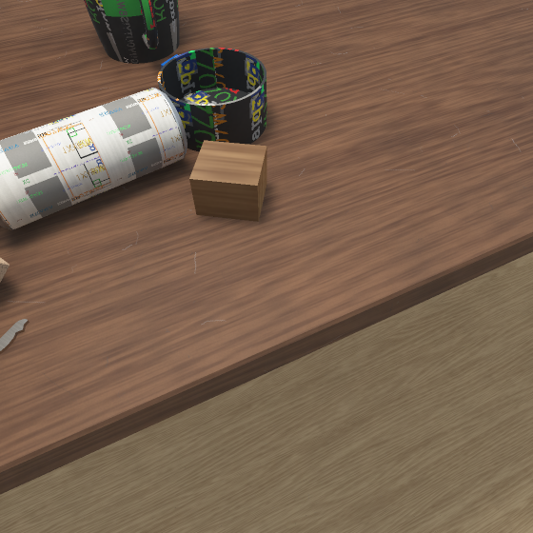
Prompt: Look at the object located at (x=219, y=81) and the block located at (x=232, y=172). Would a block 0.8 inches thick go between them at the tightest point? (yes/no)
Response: yes

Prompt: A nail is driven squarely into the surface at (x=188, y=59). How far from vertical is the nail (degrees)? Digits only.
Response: 89

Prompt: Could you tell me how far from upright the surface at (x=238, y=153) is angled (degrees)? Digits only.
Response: 90

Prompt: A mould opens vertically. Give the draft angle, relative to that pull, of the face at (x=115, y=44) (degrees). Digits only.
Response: 7

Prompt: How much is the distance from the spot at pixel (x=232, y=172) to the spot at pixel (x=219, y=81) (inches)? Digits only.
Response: 5.7

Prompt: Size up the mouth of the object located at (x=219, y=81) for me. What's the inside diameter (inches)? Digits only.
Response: 3.1

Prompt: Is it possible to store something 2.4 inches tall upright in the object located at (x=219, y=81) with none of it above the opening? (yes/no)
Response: no

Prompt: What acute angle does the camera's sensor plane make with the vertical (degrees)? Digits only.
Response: 53

